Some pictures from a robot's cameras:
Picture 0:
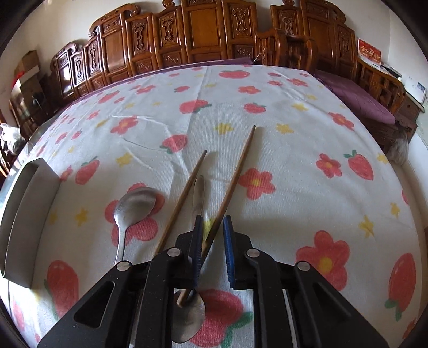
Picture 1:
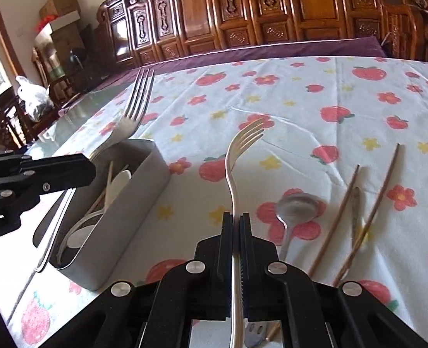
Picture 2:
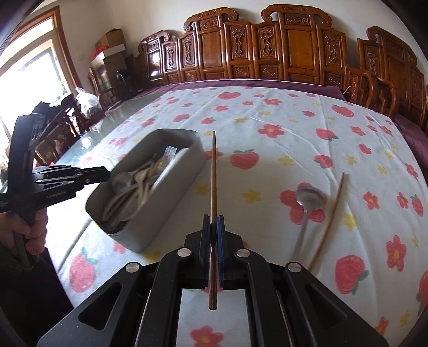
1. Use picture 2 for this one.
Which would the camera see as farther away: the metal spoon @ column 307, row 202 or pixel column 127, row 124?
pixel column 127, row 124
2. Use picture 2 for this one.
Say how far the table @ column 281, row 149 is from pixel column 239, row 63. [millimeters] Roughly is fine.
1128
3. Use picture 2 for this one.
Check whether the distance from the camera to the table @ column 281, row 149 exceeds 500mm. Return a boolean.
false
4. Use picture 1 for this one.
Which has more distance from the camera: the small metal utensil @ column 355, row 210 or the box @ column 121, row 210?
box
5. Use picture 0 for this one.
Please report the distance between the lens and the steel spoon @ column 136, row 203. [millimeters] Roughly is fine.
147
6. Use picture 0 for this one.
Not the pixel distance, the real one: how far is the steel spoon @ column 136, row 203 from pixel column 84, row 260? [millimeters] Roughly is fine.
87
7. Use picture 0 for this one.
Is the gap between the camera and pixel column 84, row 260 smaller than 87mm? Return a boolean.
false
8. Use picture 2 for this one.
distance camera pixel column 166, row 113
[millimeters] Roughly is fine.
513
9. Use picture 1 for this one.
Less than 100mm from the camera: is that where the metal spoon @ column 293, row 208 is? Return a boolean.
false
